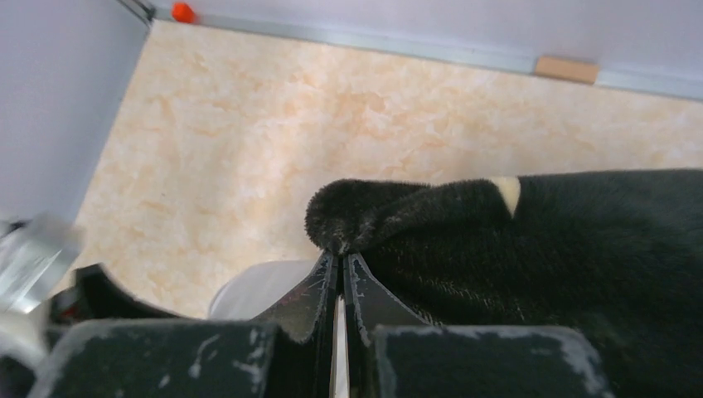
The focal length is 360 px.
how far apart the surface at (548,249) and the tan block @ (565,68)

42.8 centimeters

distance from camera to the tan block @ (565,68)?

47.8 centimeters

Which is closer: the surface at (575,214), the surface at (27,190)?

the surface at (575,214)

I'm trying to figure out if the surface at (396,113) or the surface at (548,249) is closer to the camera. Which?

the surface at (548,249)

